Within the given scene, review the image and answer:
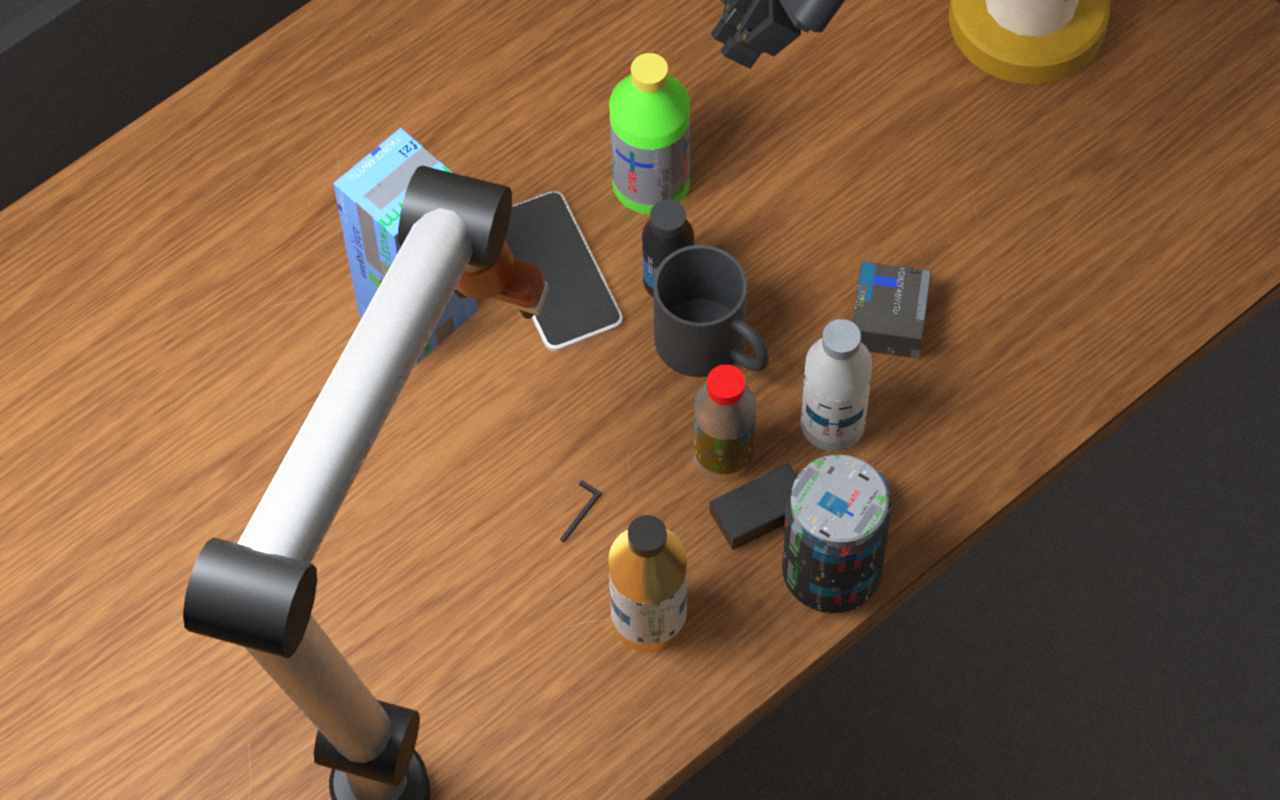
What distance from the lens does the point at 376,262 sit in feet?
7.842

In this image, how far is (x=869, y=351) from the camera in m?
2.500

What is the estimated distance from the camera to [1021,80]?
261.8 centimetres

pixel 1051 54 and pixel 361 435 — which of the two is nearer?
pixel 361 435

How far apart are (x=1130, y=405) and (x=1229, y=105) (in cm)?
31.8

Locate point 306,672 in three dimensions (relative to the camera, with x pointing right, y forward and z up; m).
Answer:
(-0.214, 1.893, -0.175)

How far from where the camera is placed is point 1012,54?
259.9cm

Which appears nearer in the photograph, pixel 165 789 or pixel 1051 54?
pixel 165 789

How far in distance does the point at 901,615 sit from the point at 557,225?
0.980 m

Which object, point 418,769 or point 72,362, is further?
point 72,362

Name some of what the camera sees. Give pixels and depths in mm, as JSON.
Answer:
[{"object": "bottle", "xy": [648, 585], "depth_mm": 2271}, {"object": "block", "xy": [754, 507], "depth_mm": 2410}]

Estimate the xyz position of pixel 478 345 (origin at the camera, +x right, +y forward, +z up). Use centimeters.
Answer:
(-13.7, 250.9, 4.6)

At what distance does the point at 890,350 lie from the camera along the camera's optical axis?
8.177 ft

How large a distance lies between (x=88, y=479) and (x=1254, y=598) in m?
1.490

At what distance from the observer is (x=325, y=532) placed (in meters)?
1.819

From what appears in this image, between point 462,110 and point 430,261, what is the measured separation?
2.207 ft

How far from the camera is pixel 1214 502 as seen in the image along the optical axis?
135.16 inches

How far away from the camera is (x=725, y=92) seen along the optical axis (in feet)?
8.615
